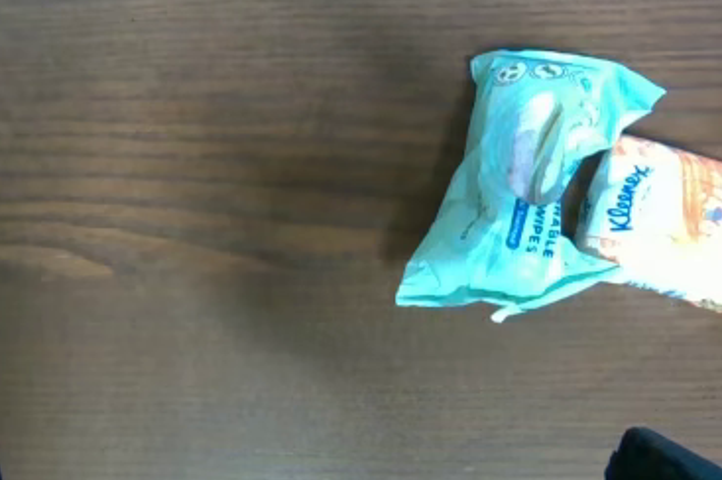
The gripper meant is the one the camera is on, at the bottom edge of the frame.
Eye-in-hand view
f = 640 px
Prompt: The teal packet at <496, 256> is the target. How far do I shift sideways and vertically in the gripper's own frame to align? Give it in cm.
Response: right: 7, down: 3

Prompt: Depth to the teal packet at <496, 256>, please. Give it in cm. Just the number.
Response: 23

